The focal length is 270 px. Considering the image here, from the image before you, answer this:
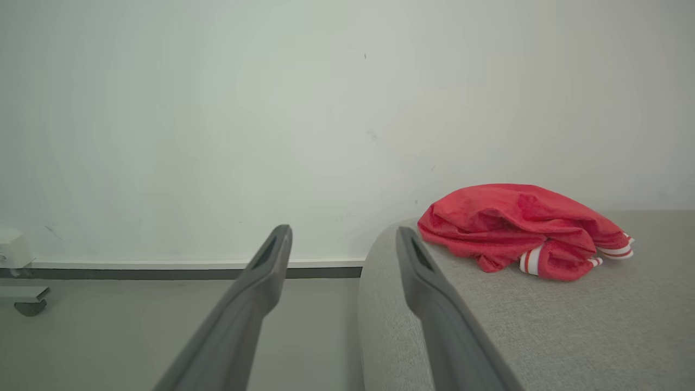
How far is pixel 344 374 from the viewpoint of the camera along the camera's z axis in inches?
22.19

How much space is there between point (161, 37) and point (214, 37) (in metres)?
0.109

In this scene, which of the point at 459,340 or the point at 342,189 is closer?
the point at 459,340

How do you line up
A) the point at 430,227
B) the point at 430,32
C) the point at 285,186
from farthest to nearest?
1. the point at 285,186
2. the point at 430,32
3. the point at 430,227

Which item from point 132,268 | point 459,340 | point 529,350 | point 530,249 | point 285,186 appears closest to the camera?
point 459,340

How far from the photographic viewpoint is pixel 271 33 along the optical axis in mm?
523

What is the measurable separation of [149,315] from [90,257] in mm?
284

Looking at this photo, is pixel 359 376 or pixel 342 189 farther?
pixel 342 189

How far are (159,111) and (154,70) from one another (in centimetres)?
8.3

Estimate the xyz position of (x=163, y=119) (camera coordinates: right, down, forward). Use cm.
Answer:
(-41.5, -22.2, 59.1)

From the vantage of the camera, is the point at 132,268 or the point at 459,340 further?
the point at 132,268

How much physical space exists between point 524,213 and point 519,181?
0.474 meters

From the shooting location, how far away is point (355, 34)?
52.8 cm

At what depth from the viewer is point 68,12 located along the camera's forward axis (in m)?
0.485

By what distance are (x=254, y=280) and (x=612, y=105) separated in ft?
2.890

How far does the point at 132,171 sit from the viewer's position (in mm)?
645

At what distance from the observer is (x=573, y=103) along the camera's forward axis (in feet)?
1.951

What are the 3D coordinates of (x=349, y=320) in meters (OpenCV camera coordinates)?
(0.008, 0.265, 0.689)

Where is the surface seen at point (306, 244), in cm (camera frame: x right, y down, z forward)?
(-11.6, 7.7, 76.5)

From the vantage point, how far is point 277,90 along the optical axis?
573mm

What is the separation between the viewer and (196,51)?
53.3 centimetres

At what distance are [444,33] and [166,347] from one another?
0.925 metres

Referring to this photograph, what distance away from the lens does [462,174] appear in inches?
26.63
